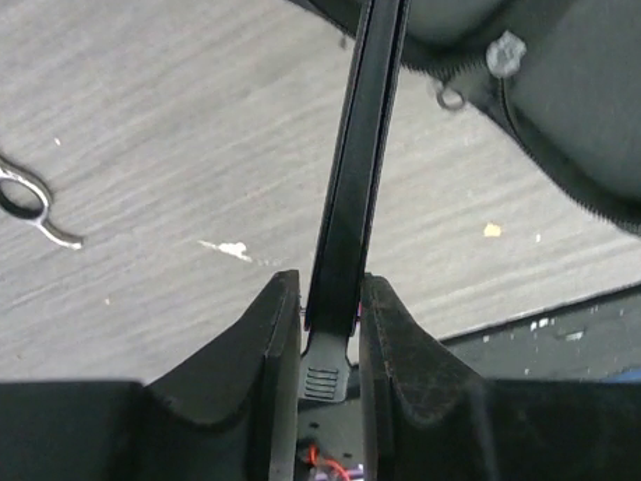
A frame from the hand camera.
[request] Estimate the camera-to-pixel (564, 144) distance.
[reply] 20.5 cm
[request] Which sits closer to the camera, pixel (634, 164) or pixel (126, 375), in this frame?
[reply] pixel (634, 164)
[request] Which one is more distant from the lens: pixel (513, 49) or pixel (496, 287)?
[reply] pixel (496, 287)
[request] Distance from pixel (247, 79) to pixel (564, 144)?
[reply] 11.2 cm
